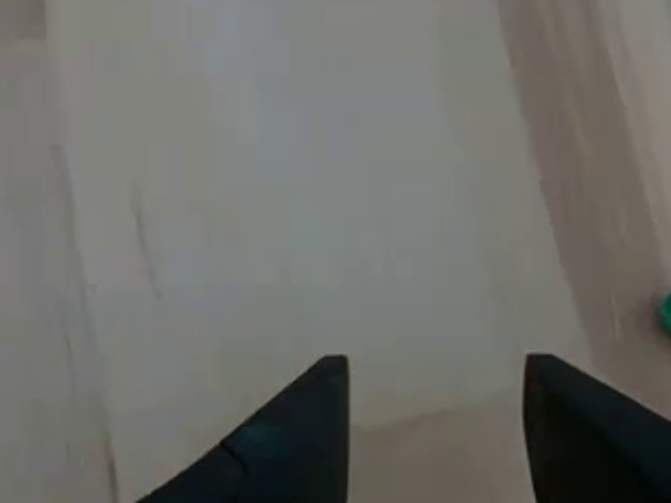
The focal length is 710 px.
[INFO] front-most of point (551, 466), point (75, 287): point (551, 466)
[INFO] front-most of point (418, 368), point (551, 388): point (551, 388)
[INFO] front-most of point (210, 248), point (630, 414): point (630, 414)
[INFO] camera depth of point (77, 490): 0.15 meters
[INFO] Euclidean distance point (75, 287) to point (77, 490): 0.04 meters
